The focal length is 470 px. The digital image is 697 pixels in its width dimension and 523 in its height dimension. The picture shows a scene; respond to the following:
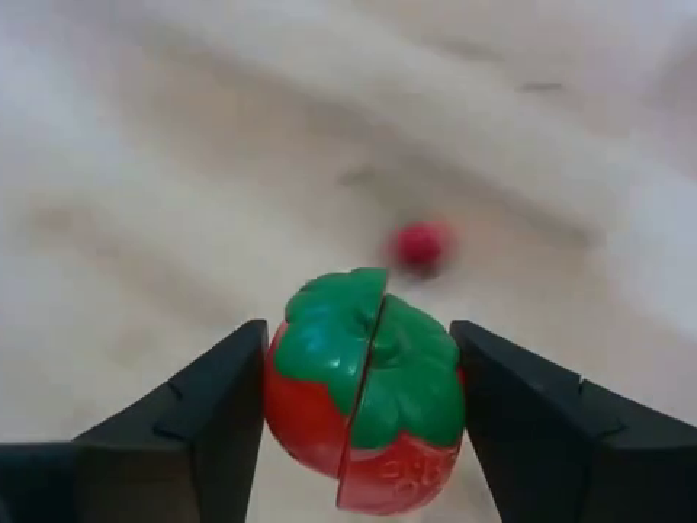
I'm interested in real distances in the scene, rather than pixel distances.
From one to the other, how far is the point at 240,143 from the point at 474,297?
11.3 centimetres

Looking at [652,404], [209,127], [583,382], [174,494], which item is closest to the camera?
[174,494]

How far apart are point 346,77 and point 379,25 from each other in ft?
0.071

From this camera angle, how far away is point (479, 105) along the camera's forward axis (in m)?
0.170

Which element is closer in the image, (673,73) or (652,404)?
(673,73)

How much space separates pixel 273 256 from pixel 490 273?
0.088 meters

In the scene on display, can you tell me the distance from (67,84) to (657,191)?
24.6 centimetres

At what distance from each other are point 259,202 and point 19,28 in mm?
146

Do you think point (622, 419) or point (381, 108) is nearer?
point (622, 419)

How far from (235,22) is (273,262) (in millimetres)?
98

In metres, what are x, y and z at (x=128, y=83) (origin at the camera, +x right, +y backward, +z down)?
(-0.098, -0.204, -0.079)

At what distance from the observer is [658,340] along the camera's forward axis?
0.558ft

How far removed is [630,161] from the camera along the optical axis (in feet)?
0.531

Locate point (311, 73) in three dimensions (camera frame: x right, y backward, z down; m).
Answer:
(-0.015, -0.183, -0.073)

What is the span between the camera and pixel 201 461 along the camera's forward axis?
59 millimetres

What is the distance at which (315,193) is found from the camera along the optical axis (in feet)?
0.628

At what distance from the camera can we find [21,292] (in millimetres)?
243

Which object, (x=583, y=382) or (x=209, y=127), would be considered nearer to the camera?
(x=583, y=382)

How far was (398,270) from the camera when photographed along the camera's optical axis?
0.189 metres

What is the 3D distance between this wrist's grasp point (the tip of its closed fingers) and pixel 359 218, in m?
0.086

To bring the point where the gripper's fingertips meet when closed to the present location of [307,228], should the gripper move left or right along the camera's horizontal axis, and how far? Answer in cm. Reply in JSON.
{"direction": "left", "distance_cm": 2.2}

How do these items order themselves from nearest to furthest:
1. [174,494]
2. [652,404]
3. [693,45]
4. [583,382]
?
[174,494], [583,382], [693,45], [652,404]

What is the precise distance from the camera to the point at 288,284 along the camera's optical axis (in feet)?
0.662

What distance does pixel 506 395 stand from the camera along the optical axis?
8.2 centimetres

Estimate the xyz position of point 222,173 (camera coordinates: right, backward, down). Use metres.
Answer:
(-0.054, -0.200, -0.038)

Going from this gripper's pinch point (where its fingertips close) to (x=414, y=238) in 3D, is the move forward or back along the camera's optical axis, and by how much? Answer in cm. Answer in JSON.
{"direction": "forward", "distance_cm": 7.4}

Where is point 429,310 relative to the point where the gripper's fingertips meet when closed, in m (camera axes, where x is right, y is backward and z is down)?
(0.026, -0.079, 0.001)
